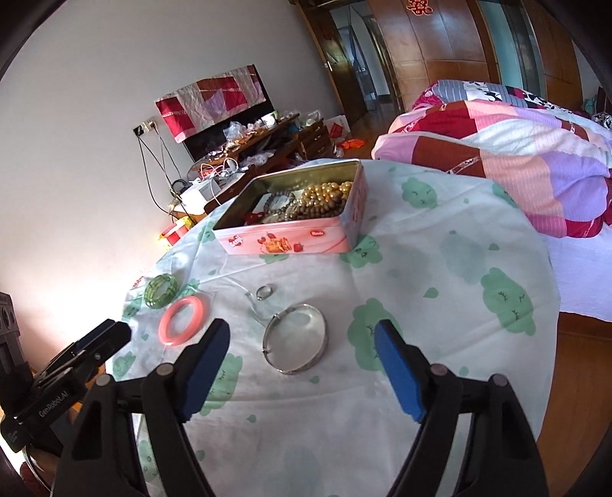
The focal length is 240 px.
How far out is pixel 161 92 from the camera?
1.16 m

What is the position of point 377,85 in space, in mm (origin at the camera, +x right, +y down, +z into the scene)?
(1576, -3488, 3514)

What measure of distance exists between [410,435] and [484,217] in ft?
0.76

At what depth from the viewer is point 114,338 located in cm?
13.4

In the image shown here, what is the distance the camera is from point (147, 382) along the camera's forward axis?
61 millimetres

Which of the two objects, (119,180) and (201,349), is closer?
(201,349)

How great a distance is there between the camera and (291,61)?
191.4cm

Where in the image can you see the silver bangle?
(297,338)

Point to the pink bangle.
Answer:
(184,321)

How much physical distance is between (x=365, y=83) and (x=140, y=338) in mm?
4595

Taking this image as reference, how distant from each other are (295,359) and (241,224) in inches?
10.17

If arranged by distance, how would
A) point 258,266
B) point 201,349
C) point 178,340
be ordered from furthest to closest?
point 258,266
point 178,340
point 201,349

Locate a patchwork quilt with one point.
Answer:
(516,153)

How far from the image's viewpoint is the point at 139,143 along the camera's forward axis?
46.17 inches

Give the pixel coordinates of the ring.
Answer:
[265, 293]

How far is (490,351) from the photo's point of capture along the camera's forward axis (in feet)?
0.39

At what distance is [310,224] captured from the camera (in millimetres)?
254

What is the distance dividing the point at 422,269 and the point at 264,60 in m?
2.52

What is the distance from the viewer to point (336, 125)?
246.0 cm

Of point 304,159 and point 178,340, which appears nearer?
point 178,340

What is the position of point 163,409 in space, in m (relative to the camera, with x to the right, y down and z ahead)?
(-0.040, 0.044, 0.051)
